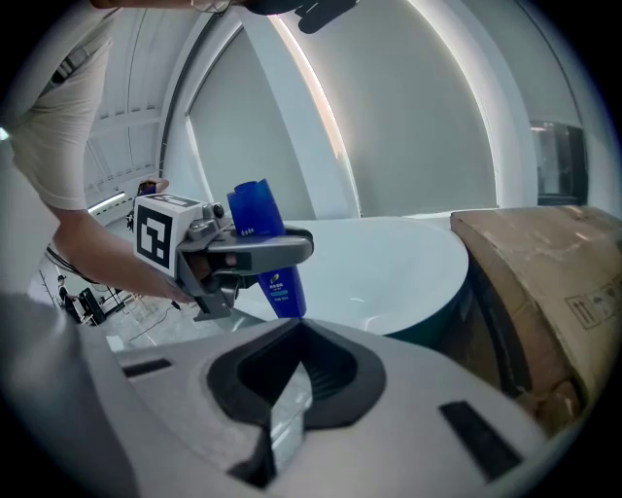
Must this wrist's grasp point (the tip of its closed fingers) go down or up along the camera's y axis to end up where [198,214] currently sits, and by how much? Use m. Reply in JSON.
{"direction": "up", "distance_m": 0.094}

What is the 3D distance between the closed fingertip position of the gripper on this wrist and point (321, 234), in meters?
0.649

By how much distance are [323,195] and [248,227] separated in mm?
678

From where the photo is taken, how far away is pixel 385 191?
0.720 meters

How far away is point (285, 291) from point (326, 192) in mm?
678

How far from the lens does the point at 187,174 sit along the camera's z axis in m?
1.701

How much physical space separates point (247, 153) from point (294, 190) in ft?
1.925

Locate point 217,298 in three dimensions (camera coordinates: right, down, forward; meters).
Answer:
(-0.105, 0.055, 0.147)

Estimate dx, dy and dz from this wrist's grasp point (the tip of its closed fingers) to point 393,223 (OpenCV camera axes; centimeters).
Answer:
(32.6, -15.6, 40.3)

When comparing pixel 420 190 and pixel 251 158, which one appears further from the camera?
pixel 251 158

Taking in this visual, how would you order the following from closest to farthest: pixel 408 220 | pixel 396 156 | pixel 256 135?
pixel 408 220 → pixel 396 156 → pixel 256 135

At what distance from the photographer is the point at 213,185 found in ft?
5.060

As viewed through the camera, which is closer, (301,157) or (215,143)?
(301,157)

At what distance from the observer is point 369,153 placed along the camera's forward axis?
0.669m

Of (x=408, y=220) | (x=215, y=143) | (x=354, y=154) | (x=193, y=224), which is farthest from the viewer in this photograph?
(x=215, y=143)

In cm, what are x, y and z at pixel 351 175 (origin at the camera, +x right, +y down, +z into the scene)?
(23.8, -42.3, 76.0)

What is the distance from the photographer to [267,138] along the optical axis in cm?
91.3

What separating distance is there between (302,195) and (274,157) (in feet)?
1.219

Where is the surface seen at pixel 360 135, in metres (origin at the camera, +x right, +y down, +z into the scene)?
(0.273, -0.617, 0.648)

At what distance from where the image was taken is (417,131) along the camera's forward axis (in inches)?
19.51

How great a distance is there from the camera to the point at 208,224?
13.7 centimetres

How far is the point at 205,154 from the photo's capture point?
4.514ft

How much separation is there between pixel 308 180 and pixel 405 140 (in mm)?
549

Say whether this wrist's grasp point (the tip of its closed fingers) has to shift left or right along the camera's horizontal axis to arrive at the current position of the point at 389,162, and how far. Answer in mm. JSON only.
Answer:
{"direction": "right", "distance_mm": 423}

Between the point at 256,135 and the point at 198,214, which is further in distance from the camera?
the point at 256,135

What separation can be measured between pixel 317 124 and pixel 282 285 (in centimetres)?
78.2

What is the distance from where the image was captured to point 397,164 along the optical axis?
0.627 meters
